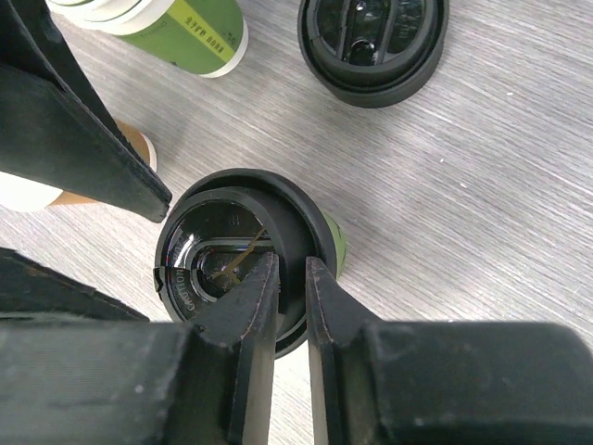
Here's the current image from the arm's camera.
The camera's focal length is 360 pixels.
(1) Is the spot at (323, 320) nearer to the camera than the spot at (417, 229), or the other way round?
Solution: spot at (323, 320)
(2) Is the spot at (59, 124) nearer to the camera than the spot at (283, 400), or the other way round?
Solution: spot at (59, 124)
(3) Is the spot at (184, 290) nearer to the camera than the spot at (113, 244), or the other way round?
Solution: spot at (184, 290)
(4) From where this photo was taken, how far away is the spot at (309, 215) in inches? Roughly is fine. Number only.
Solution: 6
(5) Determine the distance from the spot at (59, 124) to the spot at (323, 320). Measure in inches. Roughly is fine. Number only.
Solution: 4
